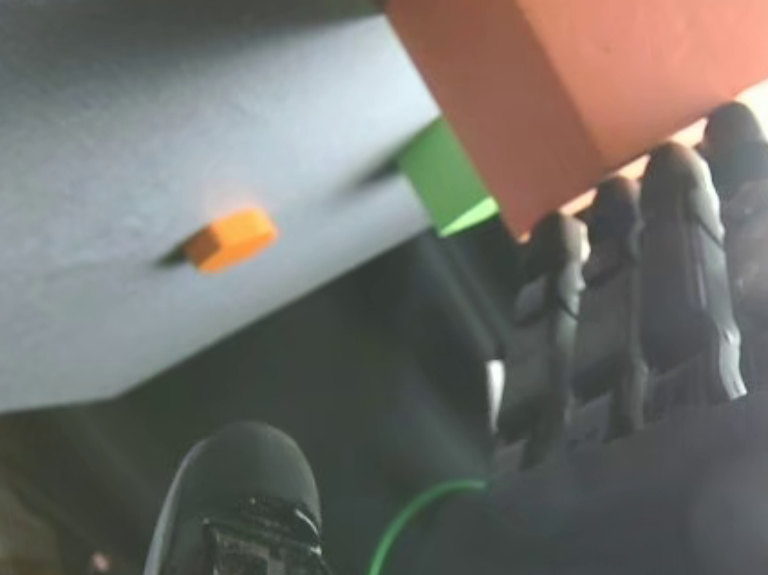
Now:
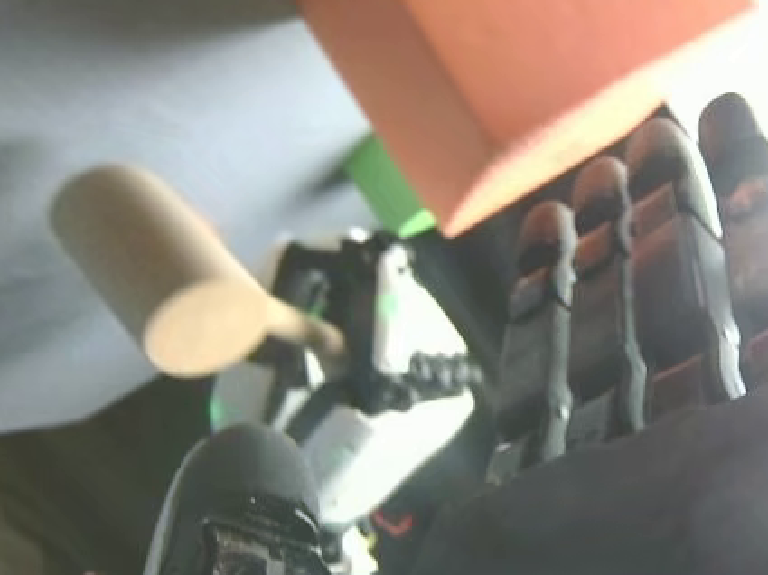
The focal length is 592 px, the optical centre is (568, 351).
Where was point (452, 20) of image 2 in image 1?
[569, 34]
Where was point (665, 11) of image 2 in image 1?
out of view
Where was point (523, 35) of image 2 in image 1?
[636, 51]
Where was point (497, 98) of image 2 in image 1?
[610, 114]
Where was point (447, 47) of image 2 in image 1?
[563, 62]
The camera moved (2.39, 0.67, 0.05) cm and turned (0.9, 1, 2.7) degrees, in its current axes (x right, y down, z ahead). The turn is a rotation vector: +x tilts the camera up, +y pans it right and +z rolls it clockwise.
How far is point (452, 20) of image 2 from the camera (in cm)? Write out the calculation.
Same point in image 1: (569, 34)
Lens distortion: small
Without the rotation = (569, 34) rotated by (-0.9, -1, -2.7) degrees = (544, 46)
Parallax in x = 544 − 452 = 92 px
Pixels from centre = 544 − 568 = -24 px
Depth = (focal length × move right − pixels from centre × move ahead) ÷ parallax = (592 × 2.39 − (-24) × 0.05) ÷ 92 = (1414.88 − (-1.2)) ÷ 92 = 1416.08 ÷ 92 = 15.4 cm
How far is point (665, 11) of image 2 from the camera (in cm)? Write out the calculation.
Same point in image 1: out of view, so can't triangulate
Depth ≈ 17.6 cm
